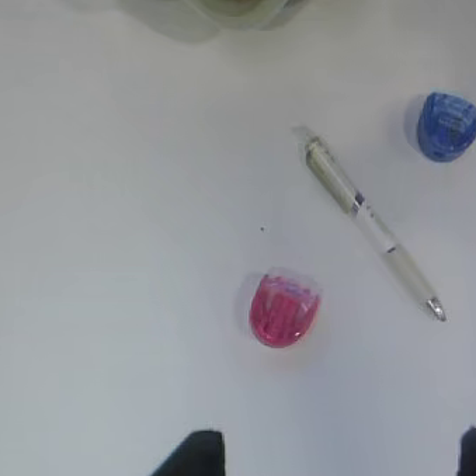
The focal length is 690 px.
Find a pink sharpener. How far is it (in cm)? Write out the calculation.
Pixel: (284, 309)
Opposite edges: (250, 300), (315, 321)
Apparent span = sqrt((315 - 250)^2 + (321 - 300)^2) = 68 px
True span: about 3.9 cm
Depth = focal length * true span / apparent span = 690 * 3.9 / 68 = 39.6 cm
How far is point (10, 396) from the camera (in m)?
0.385
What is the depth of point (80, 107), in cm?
41.5
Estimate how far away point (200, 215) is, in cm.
41.6
